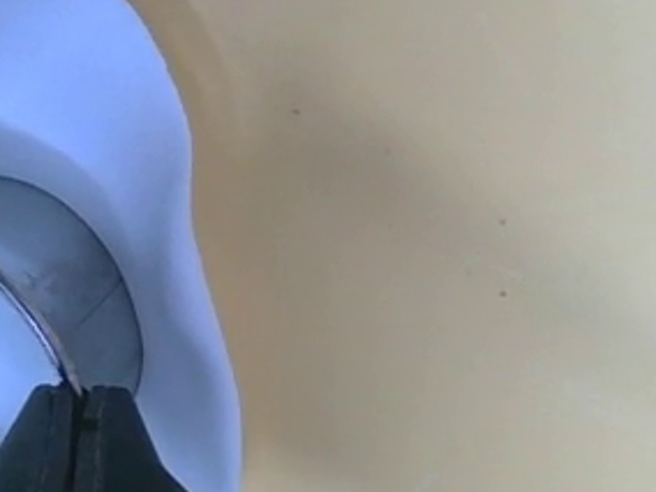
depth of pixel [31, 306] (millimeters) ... 137
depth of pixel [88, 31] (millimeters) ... 147
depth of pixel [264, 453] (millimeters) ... 170
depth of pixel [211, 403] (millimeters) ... 161
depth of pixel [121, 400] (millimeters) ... 129
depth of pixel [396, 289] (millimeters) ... 157
